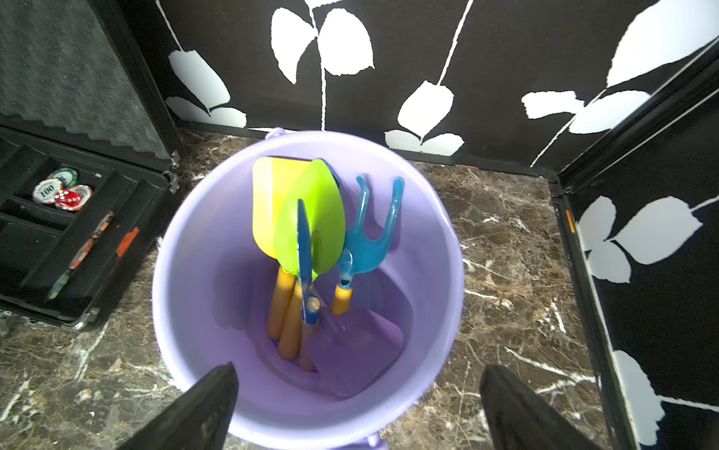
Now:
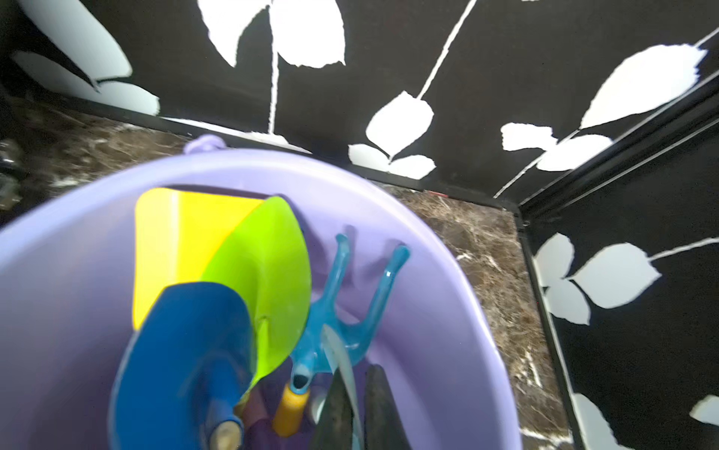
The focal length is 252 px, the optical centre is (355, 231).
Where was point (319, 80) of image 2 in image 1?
[356, 83]
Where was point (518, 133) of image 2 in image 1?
[539, 101]
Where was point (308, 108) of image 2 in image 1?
[349, 106]
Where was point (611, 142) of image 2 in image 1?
[649, 95]
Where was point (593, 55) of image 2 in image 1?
[599, 19]
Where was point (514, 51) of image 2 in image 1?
[517, 31]
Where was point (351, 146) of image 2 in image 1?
[386, 133]
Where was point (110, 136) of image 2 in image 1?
[219, 145]
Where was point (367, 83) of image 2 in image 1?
[393, 79]
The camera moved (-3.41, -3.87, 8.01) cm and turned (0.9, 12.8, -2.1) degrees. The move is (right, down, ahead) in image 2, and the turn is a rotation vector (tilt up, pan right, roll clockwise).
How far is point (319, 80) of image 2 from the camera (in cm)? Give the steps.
In image 1: (356, 83)
Lens distortion: small, but non-square pixels can throw off triangulation
Depth ≈ 29.2 cm
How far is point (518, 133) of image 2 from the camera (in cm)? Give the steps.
In image 1: (539, 101)
Lens distortion: small, but non-square pixels can throw off triangulation
Depth ≈ 34.3 cm
